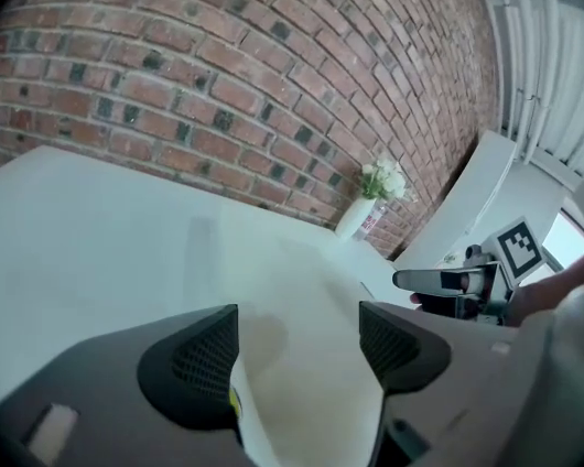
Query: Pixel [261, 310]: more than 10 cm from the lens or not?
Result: Yes.
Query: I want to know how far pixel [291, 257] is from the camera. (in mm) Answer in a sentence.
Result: Along the camera's viewing axis, pixel [291, 257] is 371 mm out.
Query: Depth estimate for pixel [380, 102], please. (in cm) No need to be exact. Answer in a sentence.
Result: Measured from the camera, pixel [380, 102] is 39 cm away.
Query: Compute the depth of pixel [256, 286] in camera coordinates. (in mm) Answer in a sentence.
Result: Pixel [256, 286] is at a depth of 260 mm.
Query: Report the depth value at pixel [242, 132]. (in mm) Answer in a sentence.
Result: Pixel [242, 132] lies at roughly 340 mm from the camera.
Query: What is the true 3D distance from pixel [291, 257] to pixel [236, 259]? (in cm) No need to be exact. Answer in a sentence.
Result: Taking depth into account, pixel [291, 257] and pixel [236, 259] are 13 cm apart.
